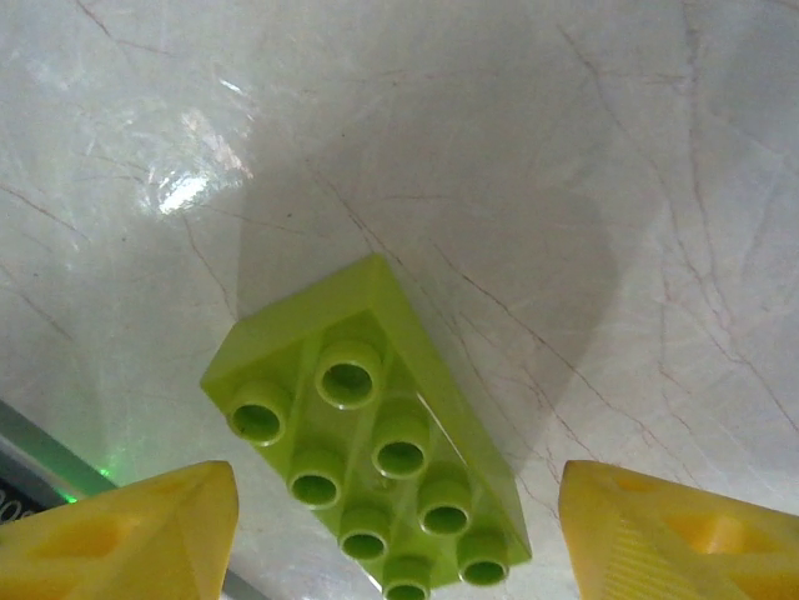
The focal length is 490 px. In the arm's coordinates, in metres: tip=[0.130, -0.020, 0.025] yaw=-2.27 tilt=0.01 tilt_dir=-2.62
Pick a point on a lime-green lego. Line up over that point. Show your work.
Lime-green lego: pixel (375, 438)
Going straight down, the gripper lands at: (396, 487)
Gap right in the image ≈ -0.004 m
Gap up in the image ≈ 0.017 m
Image right, in the arm's axes = (cos(yaw), sin(yaw)) = (cos(-2.27), sin(-2.27)) = (-0.644, -0.765)
Image up, in the arm's axes = (-sin(yaw), cos(yaw)) = (0.765, -0.644)
Move = gap right × image right + gap up × image up = -0.004 × (-0.644, -0.765) + 0.017 × (0.765, -0.644) = (0.016, -0.008) m
Goal = tip + move = (0.130, -0.020) + (0.016, -0.008) = (0.146, -0.028) m
Length of the move = √(0.016² + (-0.008)²) = 0.018 m
Lined up already (within 0.02 m)? 0.018 < 0.02, so yes
